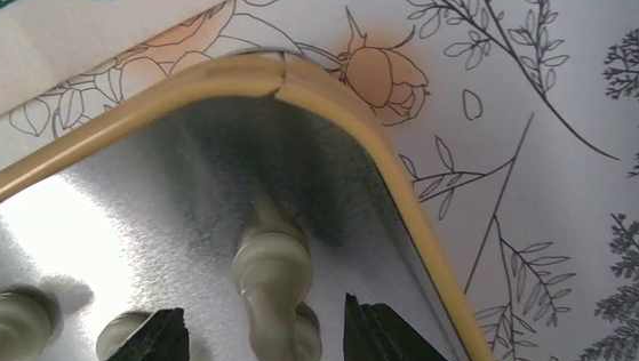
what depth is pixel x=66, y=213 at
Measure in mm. Approx. 107 mm.
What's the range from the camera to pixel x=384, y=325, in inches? Approx. 3.3 in.
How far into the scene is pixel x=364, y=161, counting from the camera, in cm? Approx. 11.0 cm.
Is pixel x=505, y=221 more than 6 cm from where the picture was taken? Yes.
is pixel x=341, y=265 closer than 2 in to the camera No.
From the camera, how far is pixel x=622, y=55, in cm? Approx. 10.9 cm.
